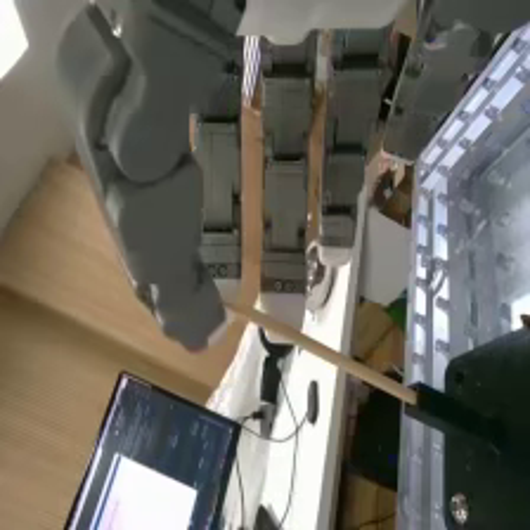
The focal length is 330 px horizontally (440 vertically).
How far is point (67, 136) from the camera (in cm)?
283.9
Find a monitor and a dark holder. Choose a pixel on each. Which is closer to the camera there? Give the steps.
Monitor: pixel (162, 460), depth ≈ 76.7 cm
Dark holder: pixel (483, 415), depth ≈ 16.0 cm
Depths: 16.0 < 76.7
Answer: dark holder
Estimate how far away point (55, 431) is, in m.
2.223
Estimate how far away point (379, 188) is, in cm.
203.9
